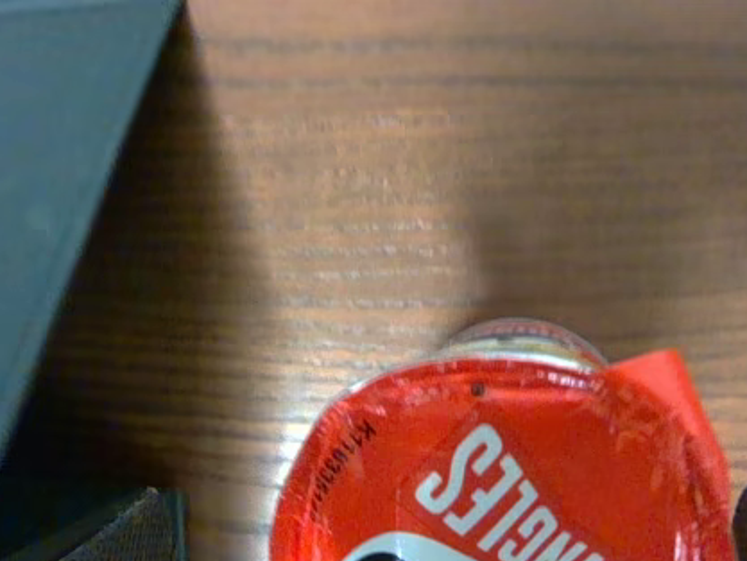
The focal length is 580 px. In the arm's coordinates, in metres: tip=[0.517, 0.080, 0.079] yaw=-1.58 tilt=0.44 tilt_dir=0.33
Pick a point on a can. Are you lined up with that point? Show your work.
Can: at (502, 508)
Spot straight below the gripper: (441, 533)
Gap right in the image ≈ 0.011 m
Gap up in the image ≈ 0.010 m
Image right, in the arm's axes = (cos(yaw), sin(yaw)) = (cos(-1.58), sin(-1.58)) = (-0.009, -1.000)
Image up, in the arm's axes = (-sin(yaw), cos(yaw)) = (1.000, -0.009)
Move = gap right × image right + gap up × image up = 0.011 × (-0.009, -1.000) + 0.010 × (1.000, -0.009) = (0.010, -0.011) m
New position = tip + move = (0.517, 0.080) + (0.010, -0.011) = (0.527, 0.069) m
Length of the move = √(0.010² + (-0.011)²) = 0.015 m
Lined up (within 0.02 m)? 0.015 < 0.02, so yes
